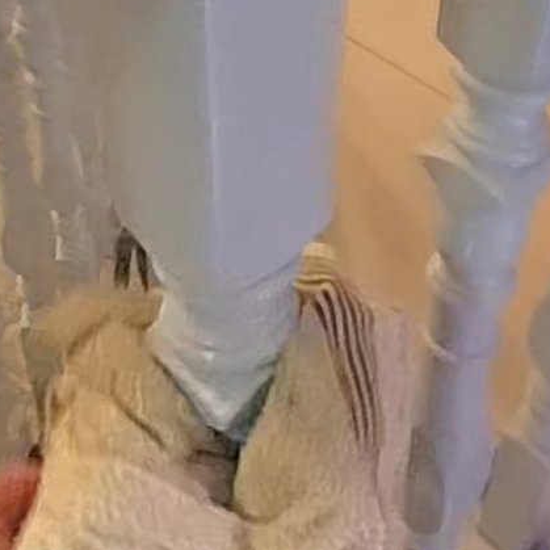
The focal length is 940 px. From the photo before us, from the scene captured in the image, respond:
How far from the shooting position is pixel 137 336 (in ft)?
1.266

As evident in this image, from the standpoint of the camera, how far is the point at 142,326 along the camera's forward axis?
0.391 m

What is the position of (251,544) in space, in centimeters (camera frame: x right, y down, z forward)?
(-0.7, 9.5, 36.0)

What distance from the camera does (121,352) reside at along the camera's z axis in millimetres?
380

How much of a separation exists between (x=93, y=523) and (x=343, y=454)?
8.8cm

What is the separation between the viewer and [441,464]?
0.605m

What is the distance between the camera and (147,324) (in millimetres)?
391

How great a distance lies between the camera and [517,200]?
472mm

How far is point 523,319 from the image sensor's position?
2.470ft

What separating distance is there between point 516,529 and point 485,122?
0.627m

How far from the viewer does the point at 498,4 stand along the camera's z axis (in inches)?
14.82

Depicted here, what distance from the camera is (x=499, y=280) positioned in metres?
0.508

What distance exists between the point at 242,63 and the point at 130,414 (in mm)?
158

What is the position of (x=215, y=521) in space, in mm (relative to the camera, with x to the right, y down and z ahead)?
(-20, 87, 363)

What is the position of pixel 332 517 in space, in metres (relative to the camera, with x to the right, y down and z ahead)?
(0.022, 0.084, 0.350)
